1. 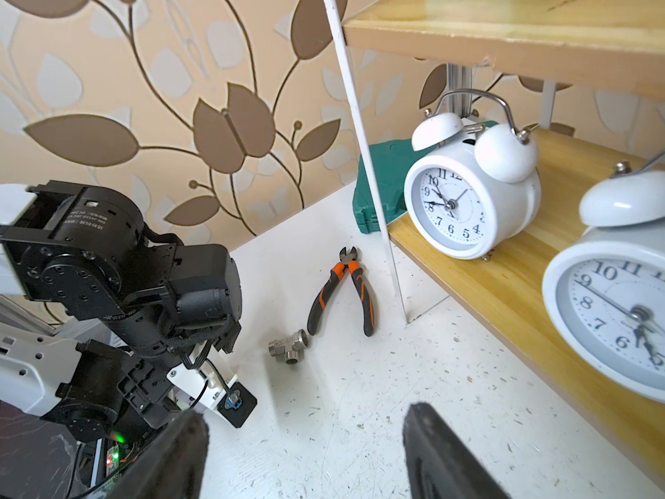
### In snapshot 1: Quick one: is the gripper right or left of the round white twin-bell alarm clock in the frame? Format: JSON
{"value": "left"}

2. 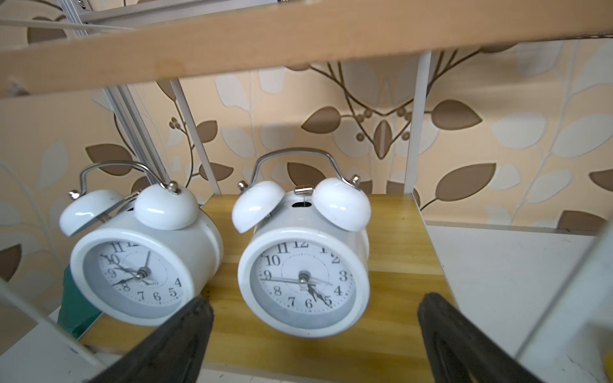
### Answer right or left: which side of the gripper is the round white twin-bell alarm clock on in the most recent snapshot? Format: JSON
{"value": "left"}

